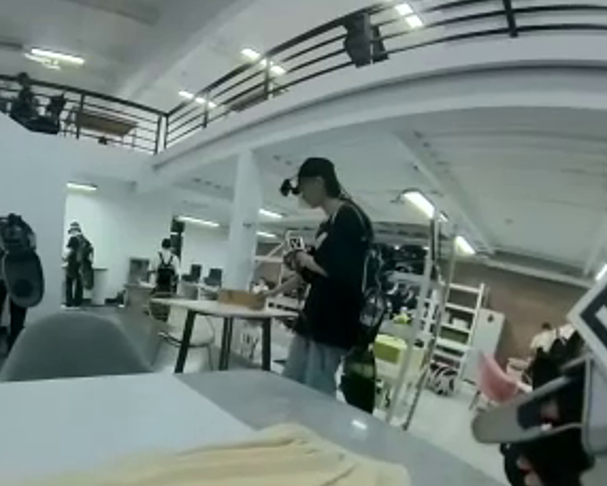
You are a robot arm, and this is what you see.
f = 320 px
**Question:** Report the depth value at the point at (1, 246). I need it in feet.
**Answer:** 5.6 feet

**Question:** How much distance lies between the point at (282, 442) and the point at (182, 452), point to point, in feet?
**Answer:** 0.4 feet

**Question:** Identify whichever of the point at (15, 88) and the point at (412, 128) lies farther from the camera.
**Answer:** the point at (15, 88)

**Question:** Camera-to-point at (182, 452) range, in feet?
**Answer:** 0.9 feet

